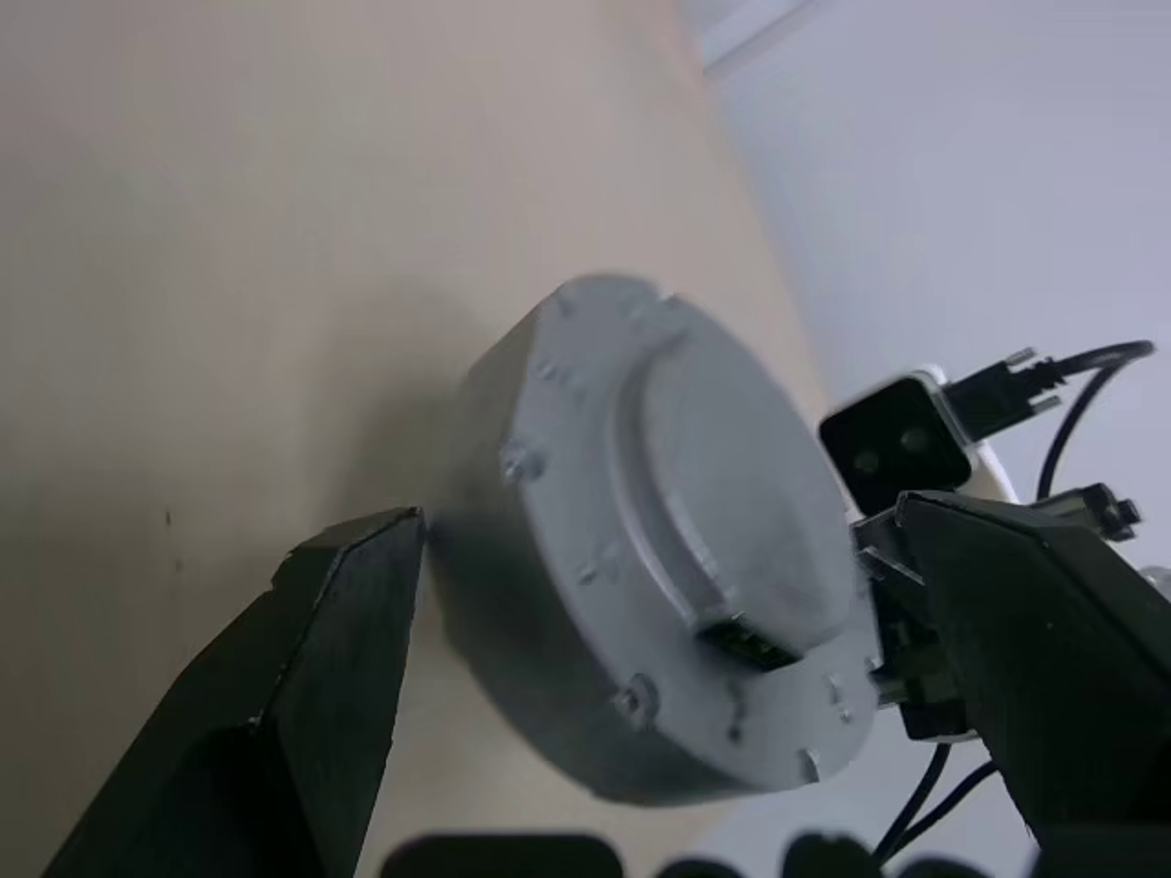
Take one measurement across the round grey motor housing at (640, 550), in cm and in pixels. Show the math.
True size ≈ 7.4 cm
Edges: (570, 283), (706, 797)
Size in the image = √((706 − 570)² + (797 − 283)²) = 532 px
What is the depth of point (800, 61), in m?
0.81
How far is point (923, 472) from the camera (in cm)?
22.8
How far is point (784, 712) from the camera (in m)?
0.10
